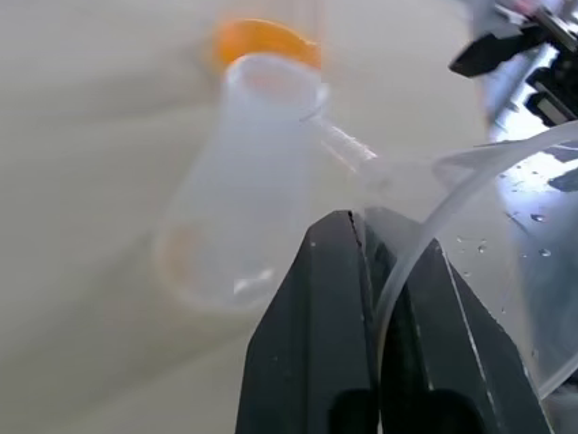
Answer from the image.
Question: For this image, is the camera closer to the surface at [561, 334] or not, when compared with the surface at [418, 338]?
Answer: No

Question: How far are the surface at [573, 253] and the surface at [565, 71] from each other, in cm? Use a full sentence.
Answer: The real-world distance between the surface at [573, 253] and the surface at [565, 71] is approximately 26.1 centimeters.

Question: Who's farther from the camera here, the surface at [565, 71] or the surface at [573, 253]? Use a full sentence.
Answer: Of the surface at [565, 71] and the surface at [573, 253], the one farther from the camera is the surface at [565, 71].

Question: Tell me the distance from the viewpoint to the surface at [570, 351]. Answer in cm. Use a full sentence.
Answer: The surface at [570, 351] lies at roughly 12.4 centimeters from the camera.

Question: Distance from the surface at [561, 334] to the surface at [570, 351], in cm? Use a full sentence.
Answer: distance from the surface at [570, 351] to the surface at [561, 334] is roughly 0.4 centimeters

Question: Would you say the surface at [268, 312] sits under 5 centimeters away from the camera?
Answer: No

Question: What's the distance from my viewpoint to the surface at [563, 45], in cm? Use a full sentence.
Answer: The distance from the camera to the surface at [563, 45] comes out to 32.9 centimeters.

